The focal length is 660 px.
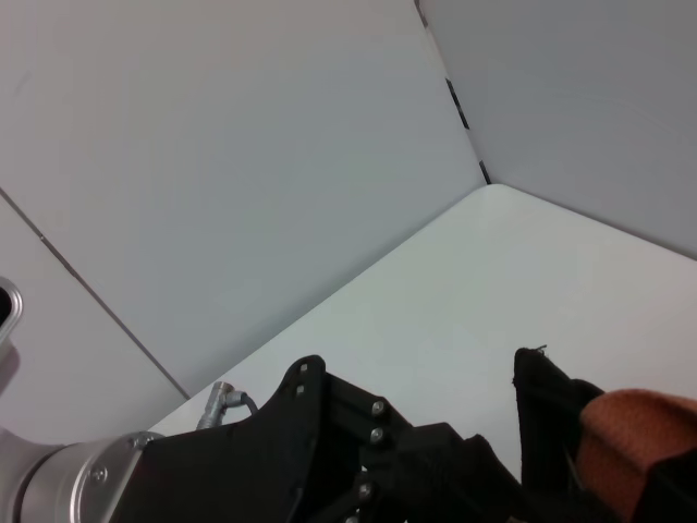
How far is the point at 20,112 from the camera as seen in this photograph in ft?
1.776

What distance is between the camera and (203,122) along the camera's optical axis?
603 mm

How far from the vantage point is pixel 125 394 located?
66.7 cm

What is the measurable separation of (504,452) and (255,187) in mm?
345

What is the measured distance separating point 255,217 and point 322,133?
107 millimetres

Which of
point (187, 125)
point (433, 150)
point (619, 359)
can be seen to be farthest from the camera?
point (433, 150)

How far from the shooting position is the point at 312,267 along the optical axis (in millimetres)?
701

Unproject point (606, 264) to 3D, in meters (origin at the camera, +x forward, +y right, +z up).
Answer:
(0.549, 0.207, -0.001)

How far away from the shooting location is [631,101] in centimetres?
48.3

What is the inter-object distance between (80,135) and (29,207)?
2.96 inches

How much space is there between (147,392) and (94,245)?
6.58 inches

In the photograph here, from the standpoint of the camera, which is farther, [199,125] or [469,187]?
[469,187]

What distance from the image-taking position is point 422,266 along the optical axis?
0.662 m

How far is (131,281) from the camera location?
62.6 cm

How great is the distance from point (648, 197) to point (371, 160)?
27.3 centimetres

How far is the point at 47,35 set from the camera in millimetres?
530

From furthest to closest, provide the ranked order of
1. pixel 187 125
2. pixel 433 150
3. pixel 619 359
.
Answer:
pixel 433 150 > pixel 187 125 > pixel 619 359

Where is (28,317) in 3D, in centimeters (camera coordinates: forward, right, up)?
(60.2, -29.6, -4.9)

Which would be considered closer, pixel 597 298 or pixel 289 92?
pixel 597 298

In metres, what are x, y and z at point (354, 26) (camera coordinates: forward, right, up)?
(0.633, -0.001, 0.226)

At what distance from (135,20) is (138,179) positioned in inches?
5.28

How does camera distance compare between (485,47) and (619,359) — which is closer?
(619,359)

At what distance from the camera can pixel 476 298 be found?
0.587m
